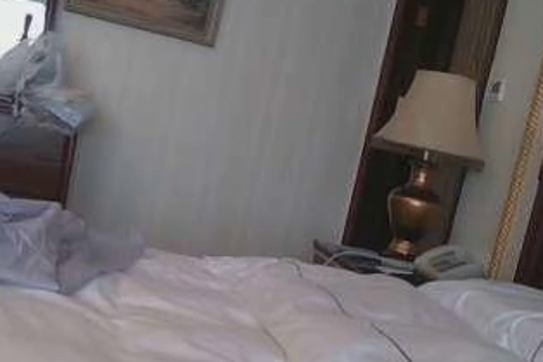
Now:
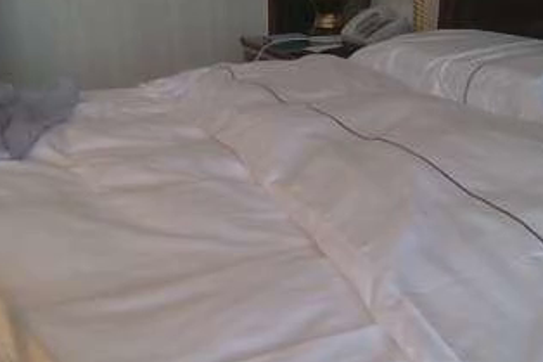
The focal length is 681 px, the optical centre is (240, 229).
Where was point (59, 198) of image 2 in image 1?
[90, 346]
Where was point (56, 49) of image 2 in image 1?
[137, 204]
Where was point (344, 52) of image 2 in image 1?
[414, 281]
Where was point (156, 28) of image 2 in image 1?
[236, 210]
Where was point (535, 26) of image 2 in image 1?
out of view
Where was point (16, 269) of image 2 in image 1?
out of view
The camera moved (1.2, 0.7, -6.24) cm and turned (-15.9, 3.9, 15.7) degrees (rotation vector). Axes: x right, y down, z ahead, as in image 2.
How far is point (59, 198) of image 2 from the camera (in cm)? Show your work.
Same point in image 1: (90, 346)
Lens distortion: small
Corrected for the turn = (90, 346) rotated by (15.9, -3.9, -15.7) degrees = (56, 201)
Disparity in x = 56 - 59 = -3 px, too small to triangulate
Depth by eye ~ 100.8 cm
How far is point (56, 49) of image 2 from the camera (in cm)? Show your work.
Same point in image 1: (137, 204)
Lens distortion: small
Corrected for the turn = (137, 204) rotated by (15.9, -3.9, -15.7) degrees = (54, 46)
Disparity in y = 46 - 49 = -3 px, too small to triangulate
Depth by eye ~ 360.6 cm
